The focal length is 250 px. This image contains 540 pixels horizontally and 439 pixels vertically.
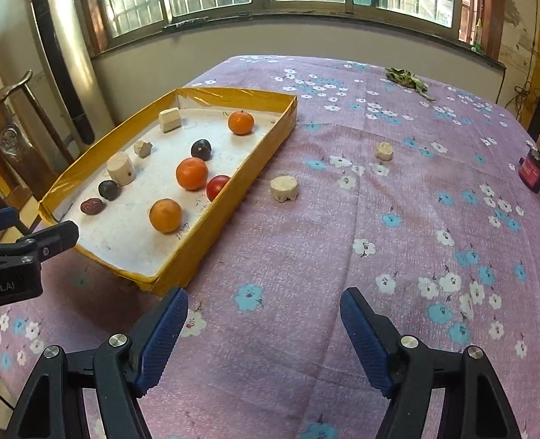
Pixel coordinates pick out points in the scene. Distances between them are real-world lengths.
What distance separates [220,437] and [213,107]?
438mm

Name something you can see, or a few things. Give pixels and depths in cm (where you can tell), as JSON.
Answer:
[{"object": "red tomato", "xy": [217, 186]}, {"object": "shallow yellow-rimmed tray", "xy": [263, 143], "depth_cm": 25.5}, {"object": "red date", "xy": [92, 206], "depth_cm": 23.9}, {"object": "small red box", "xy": [533, 172]}]

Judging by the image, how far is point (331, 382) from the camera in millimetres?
139

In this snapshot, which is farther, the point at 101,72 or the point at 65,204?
the point at 101,72

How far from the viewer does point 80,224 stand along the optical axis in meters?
0.24

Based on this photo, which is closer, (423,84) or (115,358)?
(115,358)

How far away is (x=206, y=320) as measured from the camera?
17.3 centimetres

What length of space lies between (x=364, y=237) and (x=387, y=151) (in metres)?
0.13

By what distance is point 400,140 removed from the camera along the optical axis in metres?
0.31

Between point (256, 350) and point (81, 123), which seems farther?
point (81, 123)

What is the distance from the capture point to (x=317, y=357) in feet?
0.50

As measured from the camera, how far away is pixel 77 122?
1.33 m

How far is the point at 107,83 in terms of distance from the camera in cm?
148.2

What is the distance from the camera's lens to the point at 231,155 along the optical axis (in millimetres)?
303

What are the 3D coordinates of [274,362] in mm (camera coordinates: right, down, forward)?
(3, 97, 151)

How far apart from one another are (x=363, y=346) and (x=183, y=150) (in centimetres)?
31.4

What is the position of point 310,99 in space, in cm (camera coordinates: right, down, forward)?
(7.3, -21.3, 40.9)

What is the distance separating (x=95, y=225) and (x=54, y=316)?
11.5 cm
